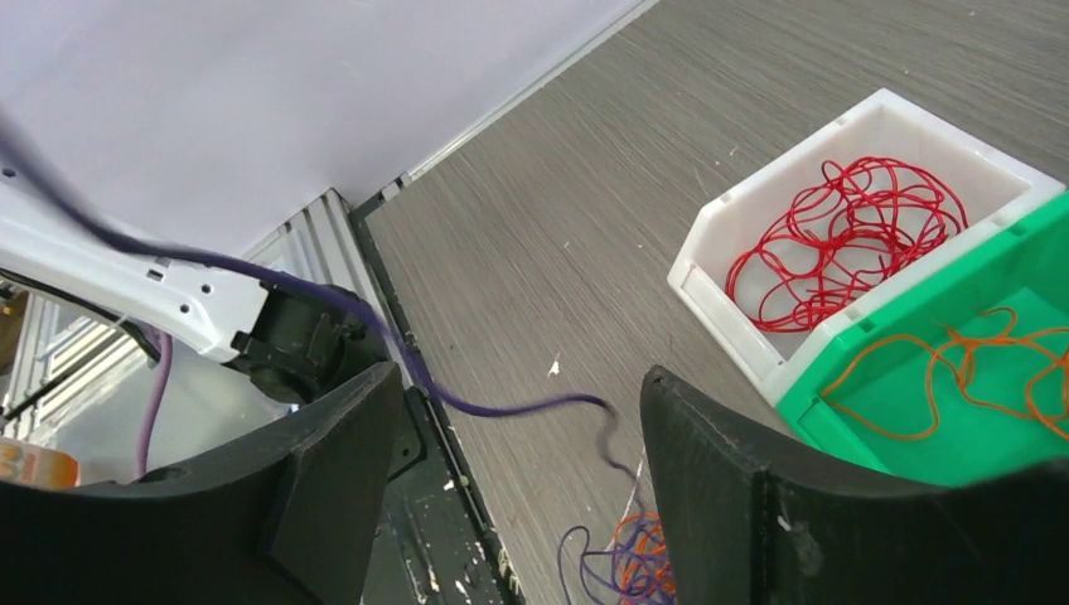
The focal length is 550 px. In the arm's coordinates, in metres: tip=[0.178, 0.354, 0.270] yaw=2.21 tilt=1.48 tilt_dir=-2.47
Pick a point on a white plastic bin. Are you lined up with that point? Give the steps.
White plastic bin: at (889, 129)
Spot straight below the gripper: (679, 546)
Error right in the image ≈ 0.185 m
Error up in the image ≈ 0.220 m
Image right, in the arm's axes = (cos(yaw), sin(yaw)) = (cos(2.21), sin(2.21)) = (-0.597, 0.803)
Image up, in the arm's axes = (-sin(yaw), cos(yaw)) = (-0.803, -0.597)
Move = error right * image right + error up * image up = 0.185 * (-0.597, 0.803) + 0.220 * (-0.803, -0.597) = (-0.287, 0.017) m
Target = tip + move = (0.178, 0.354) + (-0.287, 0.017) = (-0.109, 0.371) m
Distance to move = sqrt((-0.287)^2 + 0.017^2) = 0.288 m
Lined up (within 0.02 m)? 0.288 >= 0.02, so no
